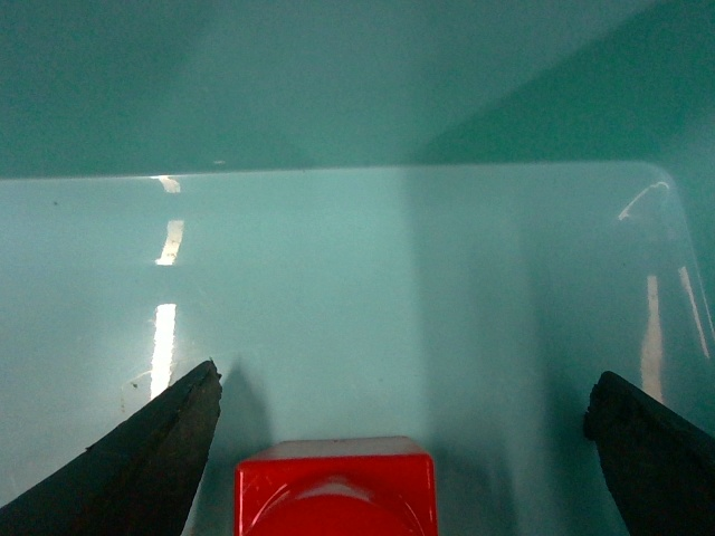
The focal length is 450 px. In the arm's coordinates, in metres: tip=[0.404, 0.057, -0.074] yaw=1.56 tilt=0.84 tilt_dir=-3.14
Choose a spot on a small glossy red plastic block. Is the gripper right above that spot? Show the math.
Small glossy red plastic block: pixel (346, 486)
Spot straight below the gripper: (403, 382)
Gap right in the image ≈ -0.011 m
Gap up in the image ≈ -0.019 m
Image right, in the arm's axes = (cos(yaw), sin(yaw)) = (cos(1.56), sin(1.56)) = (0.011, 1.000)
Image up, in the arm's axes = (-sin(yaw), cos(yaw)) = (-1.000, 0.011)
Move = gap right × image right + gap up × image up = -0.011 × (0.011, 1.000) + (-0.019) × (-1.000, 0.011) = (0.019, -0.011) m
Goal = tip + move = (0.404, 0.057) + (0.019, -0.011) = (0.423, 0.046) m
Length of the move = √(0.019² + (-0.011)²) = 0.022 m
Lined up (within 0.02 m)? 0.022 ≥ 0.02, so no
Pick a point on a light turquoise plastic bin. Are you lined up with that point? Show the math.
Light turquoise plastic bin: pixel (416, 214)
Spot straight below the gripper: (403, 382)
Gap right in the image ≈ 0.004 m
Gap up in the image ≈ 0.043 m
Image right, in the arm's axes = (cos(yaw), sin(yaw)) = (cos(1.56), sin(1.56)) = (0.011, 1.000)
Image up, in the arm's axes = (-sin(yaw), cos(yaw)) = (-1.000, 0.011)
Move = gap right × image right + gap up × image up = 0.004 × (0.011, 1.000) + 0.043 × (-1.000, 0.011) = (-0.043, 0.004) m
Goal = tip + move = (0.404, 0.057) + (-0.043, 0.004) = (0.361, 0.061) m
Length of the move = √((-0.043)² + 0.004²) = 0.043 m
Lined up (within 0.02 m)? 0.043 ≥ 0.02, so no
